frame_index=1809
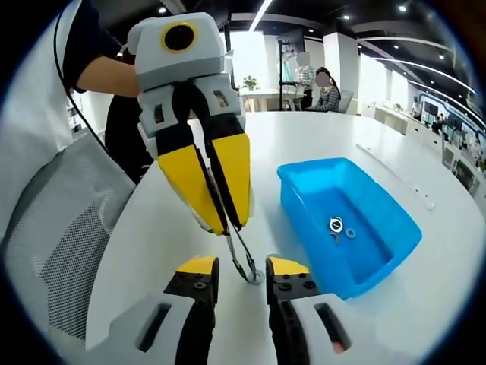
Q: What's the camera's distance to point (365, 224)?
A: 163 mm.
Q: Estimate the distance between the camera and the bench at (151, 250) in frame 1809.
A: 162 mm.
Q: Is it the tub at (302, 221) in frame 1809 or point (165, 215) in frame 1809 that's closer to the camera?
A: The tub at (302, 221) in frame 1809.
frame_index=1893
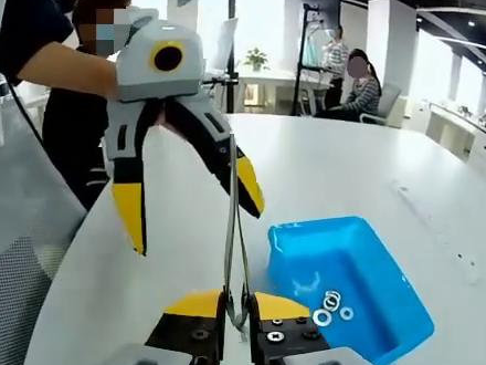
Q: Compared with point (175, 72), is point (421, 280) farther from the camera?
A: Yes.
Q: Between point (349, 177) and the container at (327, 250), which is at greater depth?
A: Point (349, 177).
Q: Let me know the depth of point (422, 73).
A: 3269 mm.
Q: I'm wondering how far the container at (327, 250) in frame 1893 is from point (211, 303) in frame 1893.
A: 209 mm.
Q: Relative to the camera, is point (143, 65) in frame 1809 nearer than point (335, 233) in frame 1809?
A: Yes.
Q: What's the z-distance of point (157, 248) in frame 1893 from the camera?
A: 265 mm.
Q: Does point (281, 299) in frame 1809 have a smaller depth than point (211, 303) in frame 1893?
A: Yes.
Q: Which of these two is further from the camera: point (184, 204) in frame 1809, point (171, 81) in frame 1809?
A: Point (184, 204) in frame 1809.
